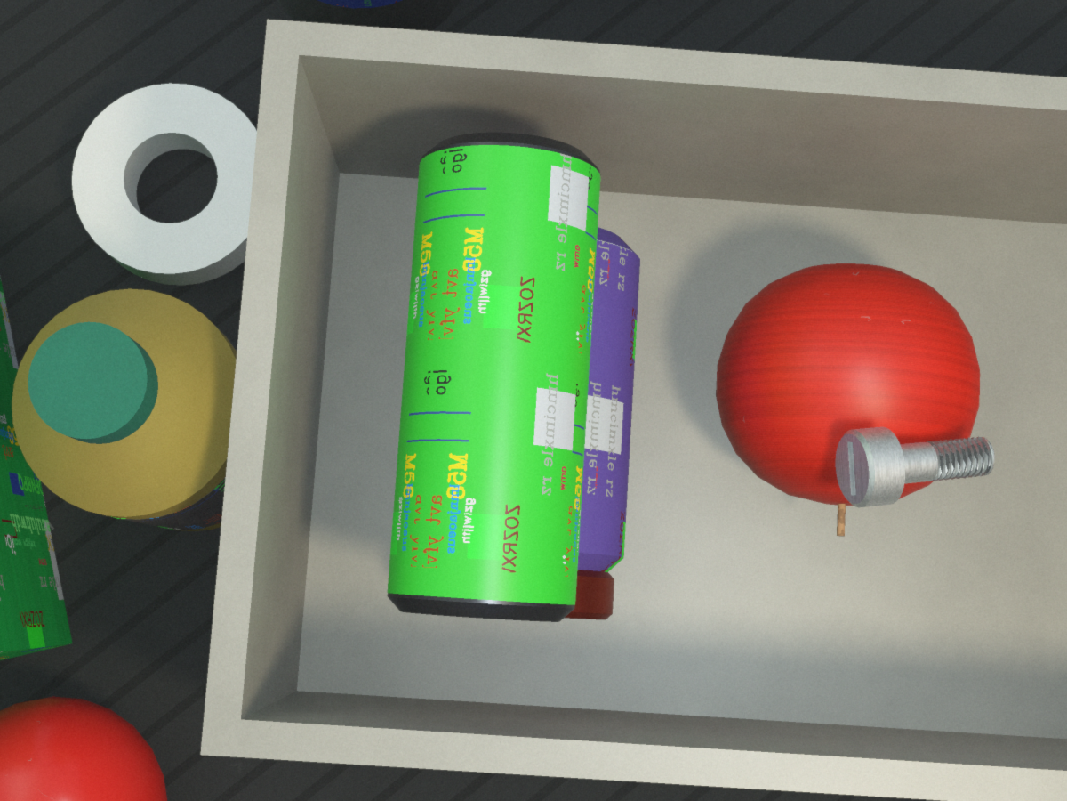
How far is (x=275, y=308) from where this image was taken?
40.4cm

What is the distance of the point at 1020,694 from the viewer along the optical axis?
1.685ft

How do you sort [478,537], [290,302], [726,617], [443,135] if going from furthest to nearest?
[726,617] > [443,135] > [290,302] > [478,537]

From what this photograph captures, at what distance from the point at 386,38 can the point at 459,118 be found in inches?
2.00

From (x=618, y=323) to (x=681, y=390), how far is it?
0.062m

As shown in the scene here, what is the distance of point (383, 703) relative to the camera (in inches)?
18.69

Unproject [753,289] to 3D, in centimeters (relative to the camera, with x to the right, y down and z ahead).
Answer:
(7.8, -3.9, 52.9)

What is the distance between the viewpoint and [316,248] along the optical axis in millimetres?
478

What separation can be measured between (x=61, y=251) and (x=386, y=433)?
13.2 cm

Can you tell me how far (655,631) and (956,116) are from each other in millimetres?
198

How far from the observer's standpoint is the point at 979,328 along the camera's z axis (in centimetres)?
53.0

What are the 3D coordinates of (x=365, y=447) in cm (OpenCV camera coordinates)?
(-5.8, 1.6, 51.7)

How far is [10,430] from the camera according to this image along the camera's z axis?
492mm

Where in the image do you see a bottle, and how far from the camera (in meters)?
(130, 408), 0.378 meters

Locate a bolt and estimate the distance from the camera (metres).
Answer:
[894,464], 0.425 metres

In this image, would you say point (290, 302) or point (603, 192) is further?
point (603, 192)

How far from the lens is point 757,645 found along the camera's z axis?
513 millimetres

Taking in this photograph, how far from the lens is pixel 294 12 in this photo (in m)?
0.528

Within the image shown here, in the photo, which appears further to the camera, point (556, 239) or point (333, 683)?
point (333, 683)
